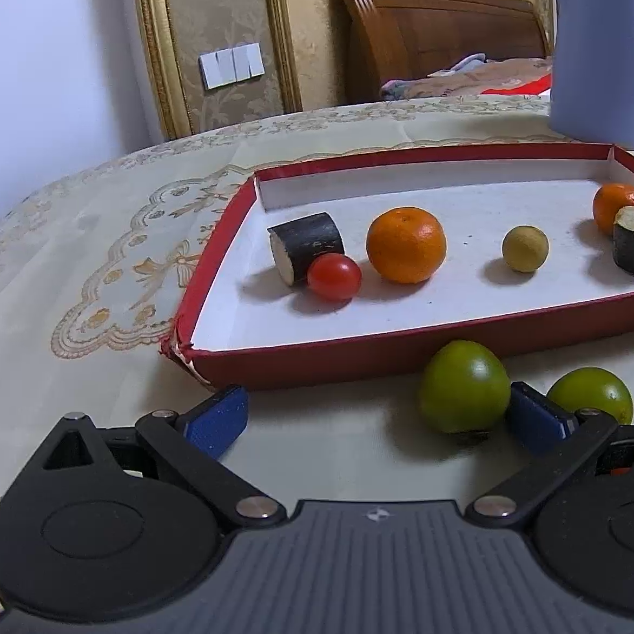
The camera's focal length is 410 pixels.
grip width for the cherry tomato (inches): 1.1
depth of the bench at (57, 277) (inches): 11.0
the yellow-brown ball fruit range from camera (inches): 8.3
